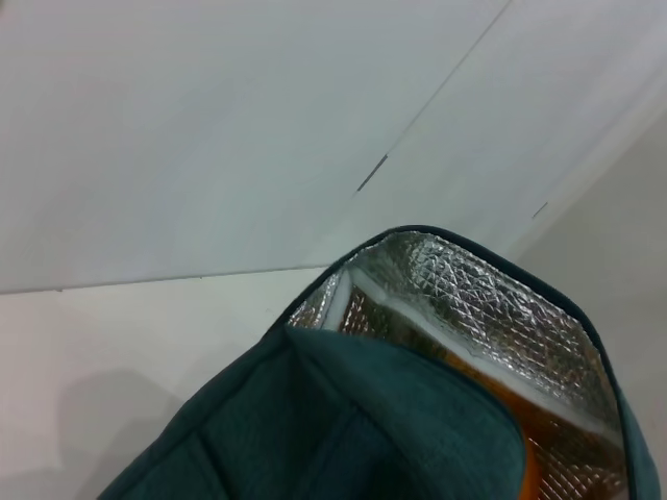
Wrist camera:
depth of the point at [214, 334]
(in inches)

about 18.6 inches

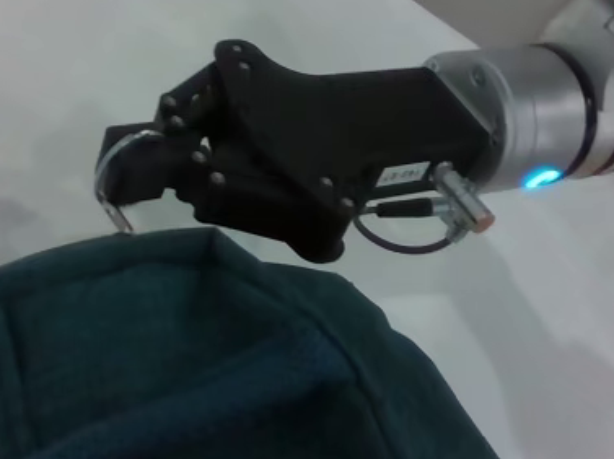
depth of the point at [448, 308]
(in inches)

about 21.2 inches

